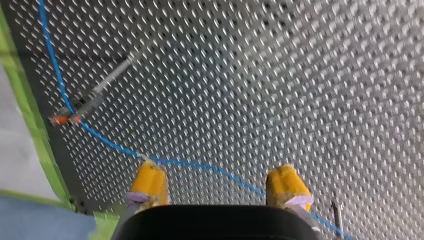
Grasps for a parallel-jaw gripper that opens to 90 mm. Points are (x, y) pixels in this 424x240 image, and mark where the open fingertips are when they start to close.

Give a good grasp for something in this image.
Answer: [[73, 93], [83, 117]]

